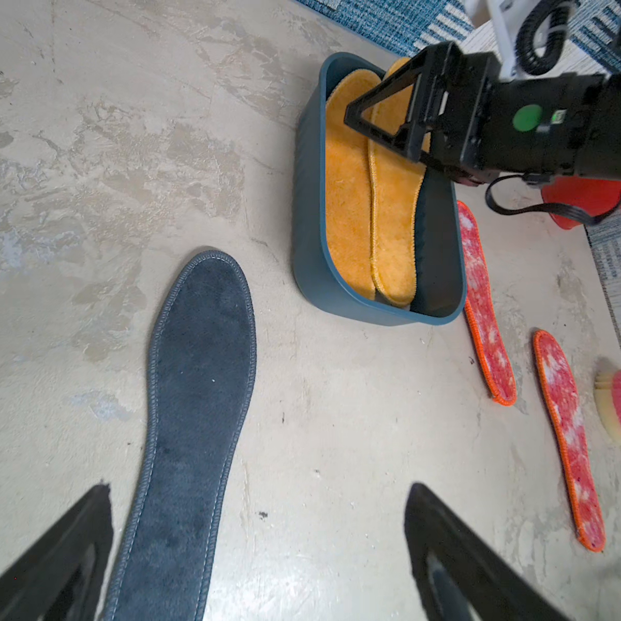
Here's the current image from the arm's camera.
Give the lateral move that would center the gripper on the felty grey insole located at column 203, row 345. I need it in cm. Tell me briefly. Should be 4.4 cm to the left.
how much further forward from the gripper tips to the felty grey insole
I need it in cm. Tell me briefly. Roughly 15.7 cm.
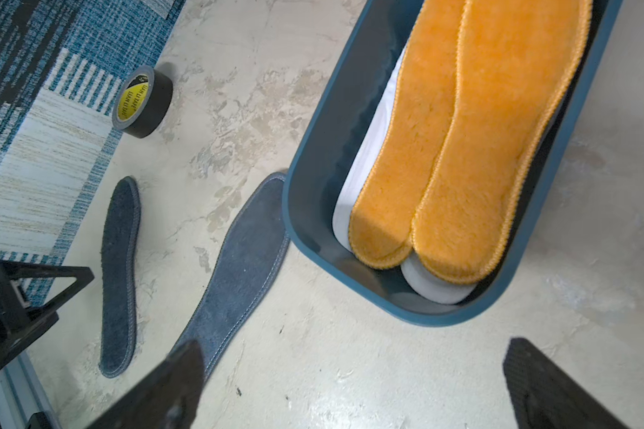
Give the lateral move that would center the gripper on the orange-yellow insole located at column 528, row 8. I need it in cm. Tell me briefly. Should be 11.1 cm to the right.
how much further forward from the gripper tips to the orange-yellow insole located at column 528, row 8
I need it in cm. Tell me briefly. Roughly 16.7 cm.
